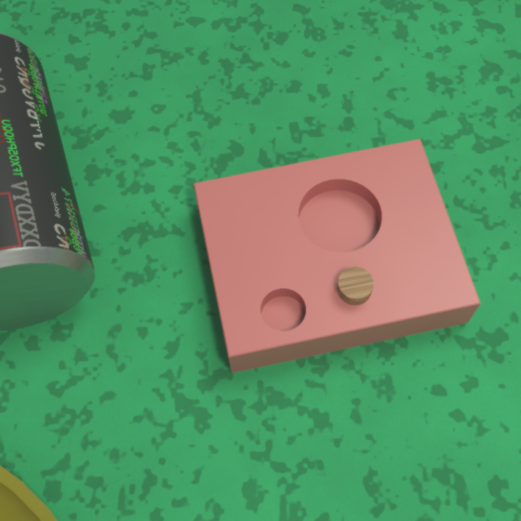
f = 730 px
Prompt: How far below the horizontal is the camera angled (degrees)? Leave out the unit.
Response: 65

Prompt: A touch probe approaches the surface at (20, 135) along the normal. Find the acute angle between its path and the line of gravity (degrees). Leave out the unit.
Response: 40

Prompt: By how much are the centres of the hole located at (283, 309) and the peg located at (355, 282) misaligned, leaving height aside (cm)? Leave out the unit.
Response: 3.1

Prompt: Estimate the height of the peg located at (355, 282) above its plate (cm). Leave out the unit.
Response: 0.7

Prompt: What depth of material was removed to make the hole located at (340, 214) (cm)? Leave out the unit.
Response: 1.0

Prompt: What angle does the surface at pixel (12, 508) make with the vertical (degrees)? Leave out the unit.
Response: 62

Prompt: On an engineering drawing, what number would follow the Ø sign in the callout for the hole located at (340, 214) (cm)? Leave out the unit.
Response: 3.7

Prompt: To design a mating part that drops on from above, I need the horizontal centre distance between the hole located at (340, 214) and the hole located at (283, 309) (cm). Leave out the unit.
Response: 5.1

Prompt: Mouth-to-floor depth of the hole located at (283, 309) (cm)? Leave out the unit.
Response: 0.9

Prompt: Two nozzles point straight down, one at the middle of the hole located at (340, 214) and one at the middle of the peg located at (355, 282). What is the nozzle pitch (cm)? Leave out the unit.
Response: 3.6

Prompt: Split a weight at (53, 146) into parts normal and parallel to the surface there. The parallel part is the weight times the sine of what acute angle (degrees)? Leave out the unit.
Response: 70

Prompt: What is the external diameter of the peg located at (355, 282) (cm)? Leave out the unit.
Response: 1.4

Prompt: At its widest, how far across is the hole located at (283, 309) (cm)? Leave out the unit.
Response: 1.9

